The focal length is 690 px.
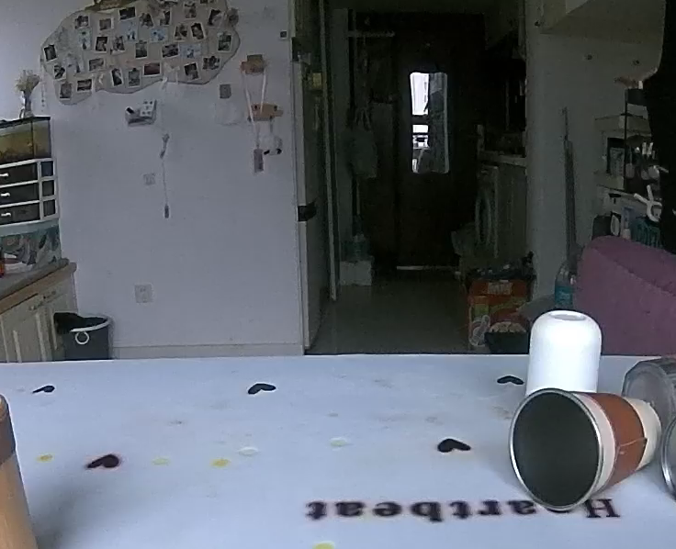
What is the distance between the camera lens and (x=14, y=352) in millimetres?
2347

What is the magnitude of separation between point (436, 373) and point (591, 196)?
6.772ft

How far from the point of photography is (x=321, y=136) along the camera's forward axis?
3.558 meters

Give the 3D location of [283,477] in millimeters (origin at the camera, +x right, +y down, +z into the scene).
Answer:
(-39, 144, 471)

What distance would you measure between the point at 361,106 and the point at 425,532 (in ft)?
13.600

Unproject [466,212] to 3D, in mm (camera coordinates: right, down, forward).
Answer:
(822, -419, 4413)

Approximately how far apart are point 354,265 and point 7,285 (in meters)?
2.238

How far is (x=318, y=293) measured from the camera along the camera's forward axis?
3341 millimetres

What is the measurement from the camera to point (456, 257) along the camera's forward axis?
4.393 meters

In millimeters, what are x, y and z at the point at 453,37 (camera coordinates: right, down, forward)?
(721, -1575, 4245)

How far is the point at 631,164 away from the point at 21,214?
2.343 m

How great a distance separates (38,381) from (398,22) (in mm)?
4025

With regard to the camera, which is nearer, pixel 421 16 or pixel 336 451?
pixel 336 451

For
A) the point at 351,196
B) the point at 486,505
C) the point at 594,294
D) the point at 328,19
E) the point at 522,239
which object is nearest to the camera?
the point at 486,505

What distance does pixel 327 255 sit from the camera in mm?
3679

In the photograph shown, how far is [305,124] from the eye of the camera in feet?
9.474

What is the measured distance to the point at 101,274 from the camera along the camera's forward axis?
2904 millimetres

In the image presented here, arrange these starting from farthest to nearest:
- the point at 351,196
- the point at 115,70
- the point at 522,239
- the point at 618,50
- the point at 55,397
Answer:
the point at 351,196 → the point at 522,239 → the point at 115,70 → the point at 618,50 → the point at 55,397

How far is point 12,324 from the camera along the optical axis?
235.7 cm

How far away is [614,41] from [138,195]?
6.545 feet

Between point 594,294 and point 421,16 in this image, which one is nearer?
point 594,294

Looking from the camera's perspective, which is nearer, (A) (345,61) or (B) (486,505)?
(B) (486,505)

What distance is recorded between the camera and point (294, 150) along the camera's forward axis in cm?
278.5
